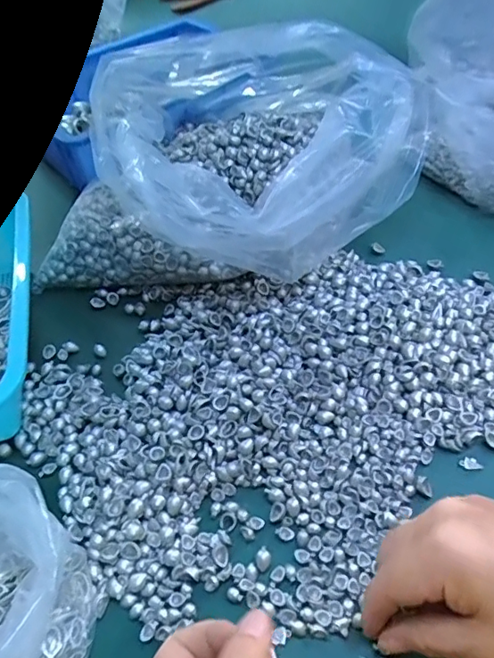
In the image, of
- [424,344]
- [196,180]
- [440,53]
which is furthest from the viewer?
[440,53]

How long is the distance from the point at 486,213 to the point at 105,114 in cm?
37.5

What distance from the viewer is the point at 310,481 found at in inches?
13.30

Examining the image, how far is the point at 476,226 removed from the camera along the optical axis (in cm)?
49.4

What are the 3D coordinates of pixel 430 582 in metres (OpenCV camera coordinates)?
(0.082, 0.114, 0.228)

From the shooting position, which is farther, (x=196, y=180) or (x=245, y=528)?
(x=196, y=180)

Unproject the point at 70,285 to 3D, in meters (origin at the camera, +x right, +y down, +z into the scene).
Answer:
(-0.166, -0.041, 0.480)

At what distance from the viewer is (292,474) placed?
34.2 cm

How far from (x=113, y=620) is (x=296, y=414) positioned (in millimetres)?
172

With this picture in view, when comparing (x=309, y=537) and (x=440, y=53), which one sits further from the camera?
(x=440, y=53)

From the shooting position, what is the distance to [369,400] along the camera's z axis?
36.9 cm

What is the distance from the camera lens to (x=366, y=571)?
0.978 feet

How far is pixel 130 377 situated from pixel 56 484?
95 mm

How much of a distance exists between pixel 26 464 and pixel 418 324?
1.019 feet

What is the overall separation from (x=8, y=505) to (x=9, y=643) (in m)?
0.07

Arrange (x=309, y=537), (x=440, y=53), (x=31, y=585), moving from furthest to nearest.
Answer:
1. (x=440, y=53)
2. (x=309, y=537)
3. (x=31, y=585)

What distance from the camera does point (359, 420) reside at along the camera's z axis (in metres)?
0.36

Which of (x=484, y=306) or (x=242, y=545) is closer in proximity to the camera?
(x=242, y=545)

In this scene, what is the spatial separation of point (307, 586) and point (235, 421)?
0.12 metres

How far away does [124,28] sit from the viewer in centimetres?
91.1

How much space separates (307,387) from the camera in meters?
0.38

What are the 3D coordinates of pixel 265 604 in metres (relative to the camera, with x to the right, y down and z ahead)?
(0.010, 0.157, 0.290)

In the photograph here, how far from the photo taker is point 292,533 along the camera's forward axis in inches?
12.46
